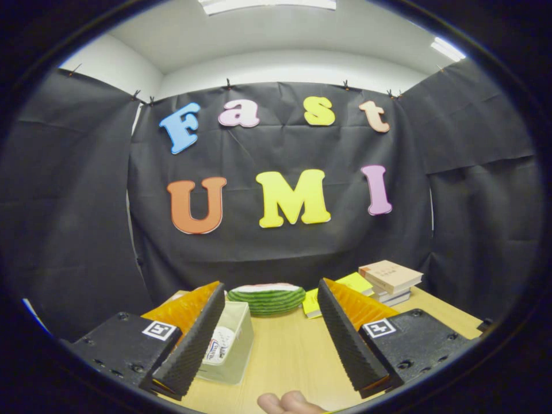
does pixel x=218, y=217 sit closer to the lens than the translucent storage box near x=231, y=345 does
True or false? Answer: False.
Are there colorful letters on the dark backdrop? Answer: Yes, there are.
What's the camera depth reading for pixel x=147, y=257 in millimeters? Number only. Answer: 850
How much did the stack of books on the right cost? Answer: The photo doesn't show what the books cost.
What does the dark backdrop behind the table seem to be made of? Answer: Black fabric.
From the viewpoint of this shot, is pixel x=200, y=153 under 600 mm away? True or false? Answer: False.
